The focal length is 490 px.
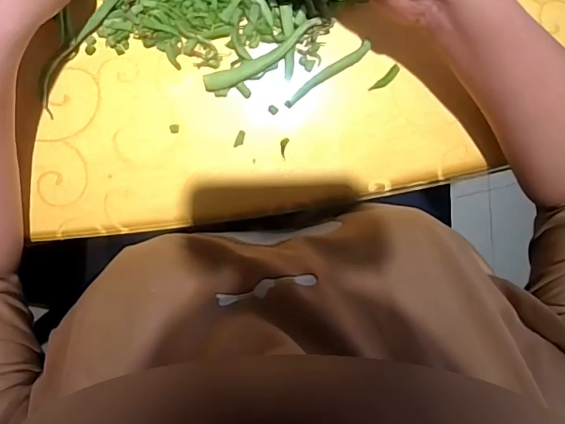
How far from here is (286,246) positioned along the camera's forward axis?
11.84 inches

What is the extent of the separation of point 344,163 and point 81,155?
195mm

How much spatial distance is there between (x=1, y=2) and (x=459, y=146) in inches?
13.05

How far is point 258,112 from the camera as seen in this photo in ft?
1.122

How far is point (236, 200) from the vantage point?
1.155ft

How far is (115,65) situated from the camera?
33.4cm

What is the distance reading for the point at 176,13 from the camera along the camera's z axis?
319mm

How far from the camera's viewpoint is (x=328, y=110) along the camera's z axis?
34.3 centimetres

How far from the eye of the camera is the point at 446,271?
0.894ft

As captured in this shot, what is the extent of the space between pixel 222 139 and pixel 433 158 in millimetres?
158

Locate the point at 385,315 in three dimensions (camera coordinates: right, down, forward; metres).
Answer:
(0.056, 0.056, 0.255)

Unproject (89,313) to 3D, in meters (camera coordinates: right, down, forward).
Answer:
(-0.118, 0.068, 0.289)

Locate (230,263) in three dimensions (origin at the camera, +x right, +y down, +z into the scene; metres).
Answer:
(-0.031, 0.031, 0.298)

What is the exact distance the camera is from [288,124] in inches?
13.51

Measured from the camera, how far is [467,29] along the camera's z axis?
0.836 ft
